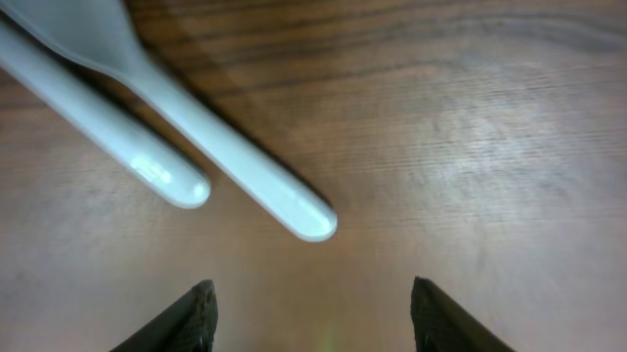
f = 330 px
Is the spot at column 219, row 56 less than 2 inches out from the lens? no
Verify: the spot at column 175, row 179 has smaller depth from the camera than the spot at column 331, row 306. yes
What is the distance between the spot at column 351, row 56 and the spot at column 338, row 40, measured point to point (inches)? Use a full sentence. The Euclidean distance from the spot at column 351, row 56 to the spot at column 338, row 40 measures 0.3 inches.
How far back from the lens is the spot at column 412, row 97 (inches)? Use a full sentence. The spot at column 412, row 97 appears at a camera distance of 4.8 inches.
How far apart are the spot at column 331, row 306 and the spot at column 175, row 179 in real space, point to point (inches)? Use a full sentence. Between the spot at column 331, row 306 and the spot at column 175, row 179, the distance is 4.9 inches.
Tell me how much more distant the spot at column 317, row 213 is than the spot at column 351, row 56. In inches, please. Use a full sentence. Subtracting the depth of the spot at column 351, row 56 from that of the spot at column 317, row 213 gives 1.6 inches.
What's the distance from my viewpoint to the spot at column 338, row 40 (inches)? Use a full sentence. The distance between the lens and the spot at column 338, row 40 is 4.4 inches.
